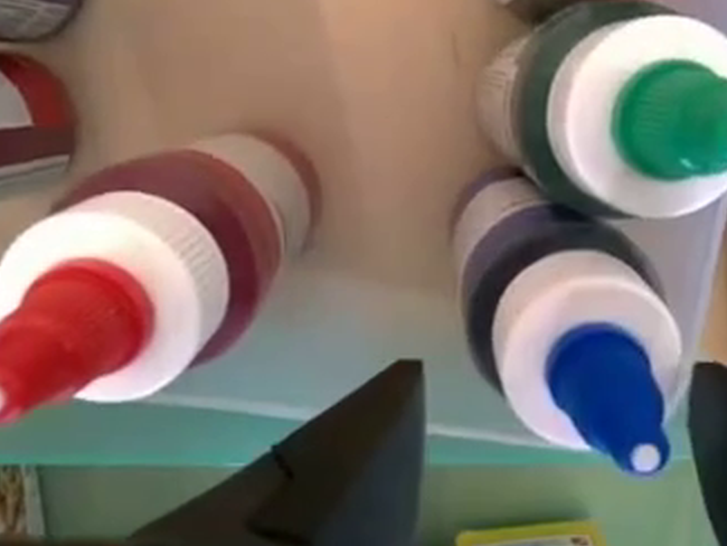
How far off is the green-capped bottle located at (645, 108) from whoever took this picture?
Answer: 8.5 centimeters
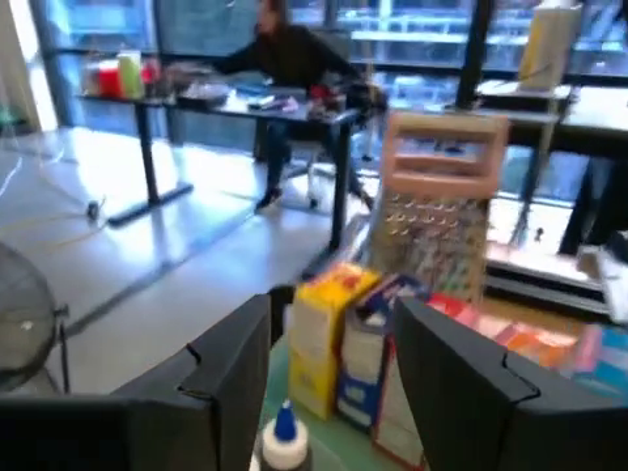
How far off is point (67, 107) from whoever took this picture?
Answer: 427.9 centimeters
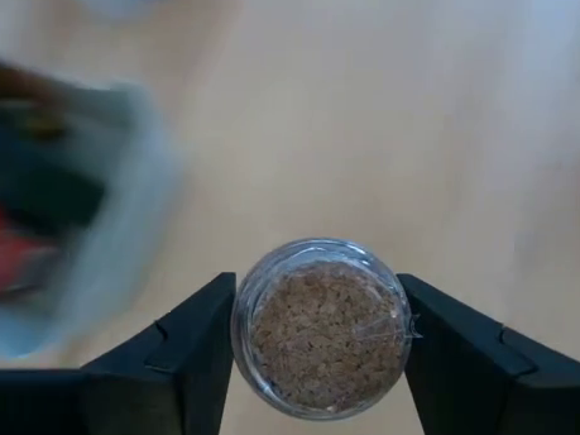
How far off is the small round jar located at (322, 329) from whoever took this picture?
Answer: 8.4 centimeters
